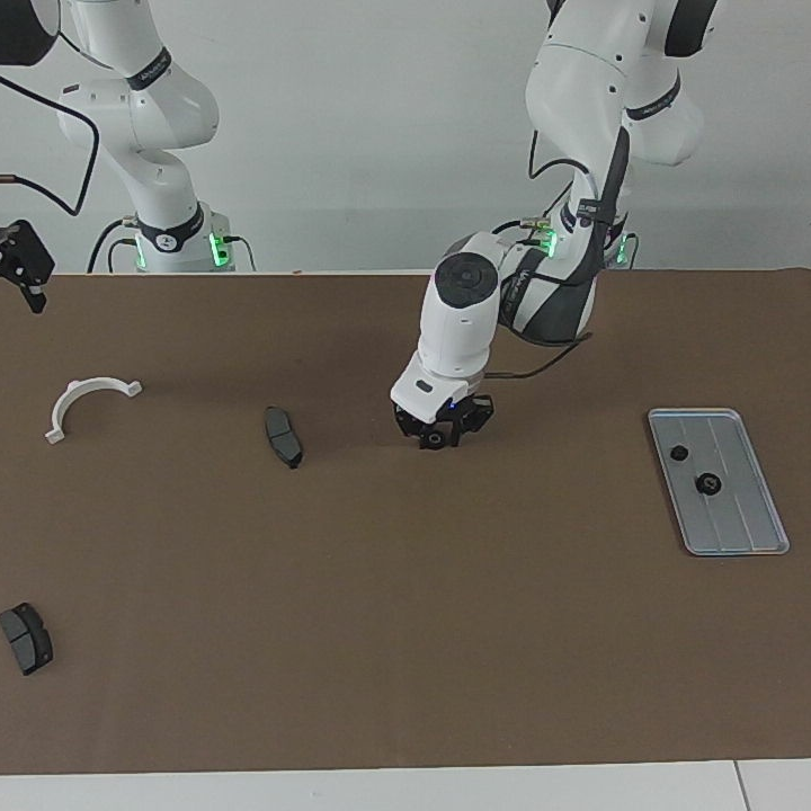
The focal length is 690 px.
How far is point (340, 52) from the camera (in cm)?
155.1
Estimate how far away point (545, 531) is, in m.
0.95
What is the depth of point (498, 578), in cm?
91.3
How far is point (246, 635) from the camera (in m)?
0.86
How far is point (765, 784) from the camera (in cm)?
77.7
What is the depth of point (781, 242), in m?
2.07
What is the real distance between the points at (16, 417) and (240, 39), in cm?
97.7
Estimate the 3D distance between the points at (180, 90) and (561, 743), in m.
1.06
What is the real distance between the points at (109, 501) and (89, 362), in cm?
26.8
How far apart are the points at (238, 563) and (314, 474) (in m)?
0.17
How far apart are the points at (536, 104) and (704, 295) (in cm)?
59.8
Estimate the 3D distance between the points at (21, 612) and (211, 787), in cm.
33.0
